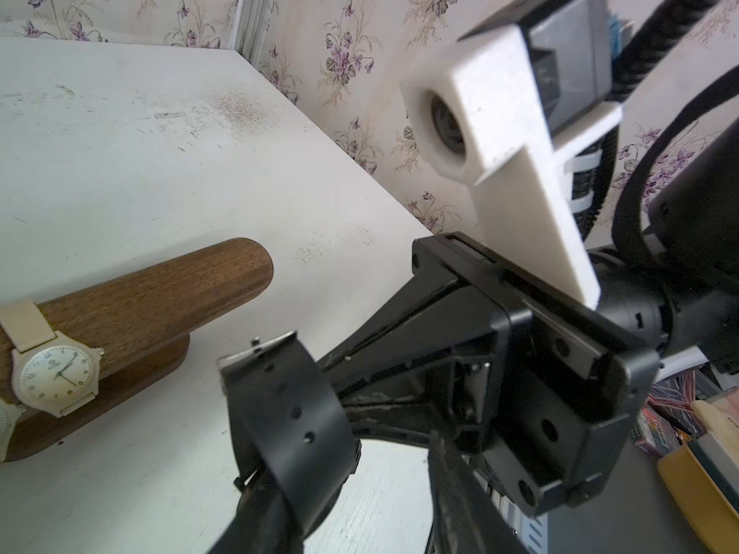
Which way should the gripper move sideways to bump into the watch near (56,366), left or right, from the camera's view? left
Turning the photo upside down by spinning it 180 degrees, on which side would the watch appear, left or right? right
